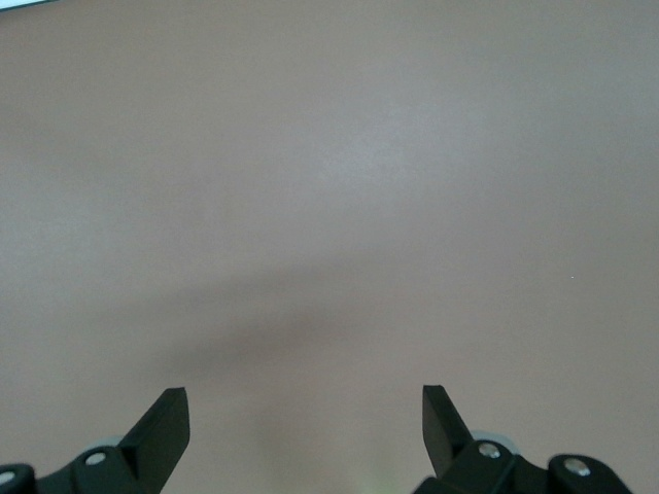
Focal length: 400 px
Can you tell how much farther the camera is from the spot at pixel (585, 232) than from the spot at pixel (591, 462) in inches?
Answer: 21.4 inches
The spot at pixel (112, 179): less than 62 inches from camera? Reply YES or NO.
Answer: YES
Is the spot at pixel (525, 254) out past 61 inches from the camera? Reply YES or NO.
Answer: NO
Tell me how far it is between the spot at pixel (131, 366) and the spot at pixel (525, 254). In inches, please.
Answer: 27.0 inches
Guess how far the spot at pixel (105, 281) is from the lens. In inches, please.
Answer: 25.8 inches
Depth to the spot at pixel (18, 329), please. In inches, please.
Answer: 26.3 inches
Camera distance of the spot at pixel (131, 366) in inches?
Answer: 26.5 inches
